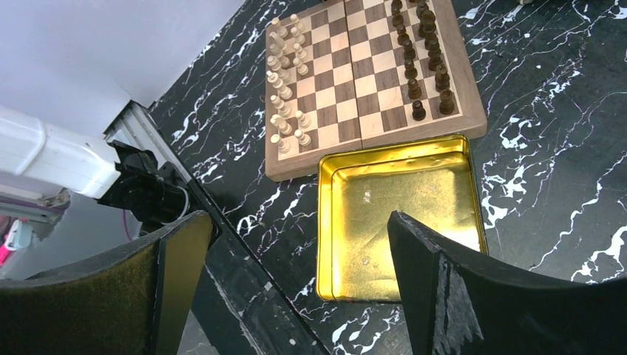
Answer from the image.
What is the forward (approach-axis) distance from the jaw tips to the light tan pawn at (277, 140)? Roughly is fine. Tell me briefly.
Approx. 233 mm.
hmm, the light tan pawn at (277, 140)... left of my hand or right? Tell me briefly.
Left.
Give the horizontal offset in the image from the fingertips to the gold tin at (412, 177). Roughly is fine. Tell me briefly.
About 129 mm to the right, I think.
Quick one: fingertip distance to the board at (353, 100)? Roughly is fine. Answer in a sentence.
I'd put it at 318 mm.
